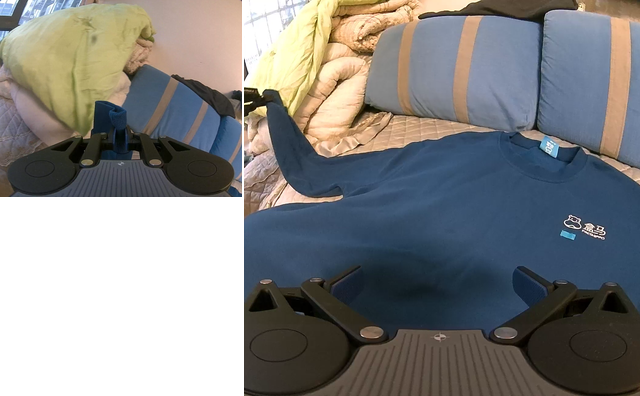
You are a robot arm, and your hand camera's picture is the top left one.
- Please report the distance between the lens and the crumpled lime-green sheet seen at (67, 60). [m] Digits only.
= 0.191
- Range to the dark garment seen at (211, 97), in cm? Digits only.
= 49.3
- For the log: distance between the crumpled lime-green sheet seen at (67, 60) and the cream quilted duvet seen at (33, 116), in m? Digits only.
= 0.183
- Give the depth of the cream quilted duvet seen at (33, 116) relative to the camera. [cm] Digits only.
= 23.9
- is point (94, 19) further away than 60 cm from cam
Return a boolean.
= False
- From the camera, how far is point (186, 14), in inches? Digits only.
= 25.7
